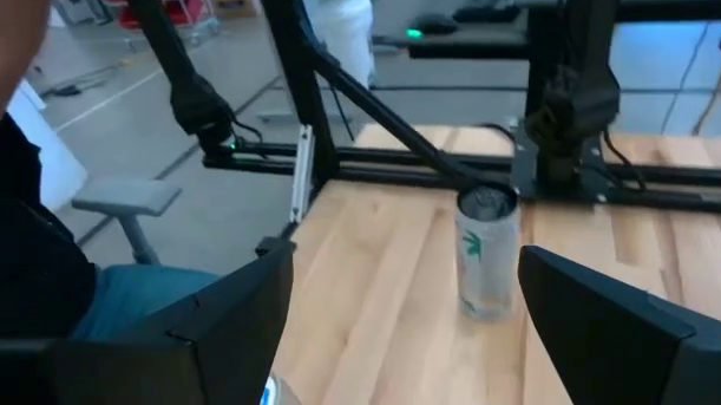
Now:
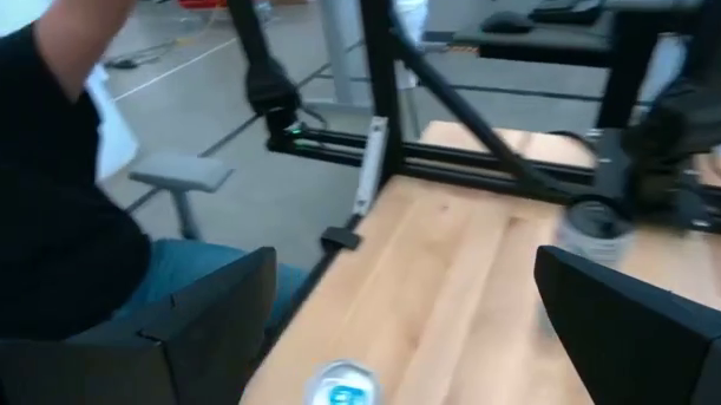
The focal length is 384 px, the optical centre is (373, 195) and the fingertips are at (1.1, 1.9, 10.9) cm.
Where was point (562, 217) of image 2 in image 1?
[456, 205]
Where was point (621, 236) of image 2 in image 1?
[507, 217]
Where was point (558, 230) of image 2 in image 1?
[455, 218]
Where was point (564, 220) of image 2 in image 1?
[457, 207]
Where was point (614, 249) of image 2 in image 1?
[501, 230]
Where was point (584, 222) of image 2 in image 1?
[474, 208]
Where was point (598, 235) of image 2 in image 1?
[487, 218]
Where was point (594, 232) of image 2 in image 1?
[483, 216]
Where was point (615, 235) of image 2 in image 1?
[501, 217]
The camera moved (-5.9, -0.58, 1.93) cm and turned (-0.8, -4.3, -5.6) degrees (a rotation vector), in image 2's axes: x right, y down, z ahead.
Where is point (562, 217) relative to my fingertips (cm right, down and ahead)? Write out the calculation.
Same point in image 1: (456, 205)
Lens distortion: small
Corrected for the turn = (456, 205) rotated by (0.8, 4.3, 5.6) degrees = (485, 209)
Parallax in x = 485 - 562 = -77 px
Pixels from centre = 485 - 373 = 112 px
Depth = (focal length * move right - pixels from centre * move ahead) / parallax = (384 * (-5.9) - 112 * 1.93) / (-77) = (-2265.6 - 216.16) / (-77) = -2481.76 / (-77) = 32.2 cm
Right of the camera = (x - centre x) * depth / focal length = (562 - 373) * 32.2 / 384 = 15.8 cm
Down from the camera = (y - centre y) * depth / focal length = (217 - 195) * 32.2 / 384 = 1.8 cm
From the fingertips = (right, down, depth) - fingertips = (15.8, 1.8, 32.2) - (1.1, 1.9, 10.9) = (14.7, -0.1, 21.3) cm
Would the fingertips close on that exact spot? no
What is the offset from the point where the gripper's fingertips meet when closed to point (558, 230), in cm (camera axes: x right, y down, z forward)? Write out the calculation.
Same point in image 1: (455, 218)
Lens distortion: small
Corrected for the turn = (455, 218) rotated by (0.8, 4.3, 5.6) degrees = (483, 222)
Parallax in x = 483 - 558 = -75 px
Pixels from centre = 483 - 373 = 110 px
Depth = (focal length * move right - pixels from centre * move ahead) / parallax = (384 * (-5.9) - 110 * 1.93) / (-75) = (-2265.6 - 212.3) / (-75) = -2477.9 / (-75) = 33.0 cm
Right of the camera: about 16.1 cm
Down from the camera: about 3.1 cm
From the fingertips = (right, down, depth) - fingertips = (16.1, 3.1, 33.0) - (1.1, 1.9, 10.9) = (15.0, 1.2, 22.1) cm
Would the fingertips close on that exact spot? no
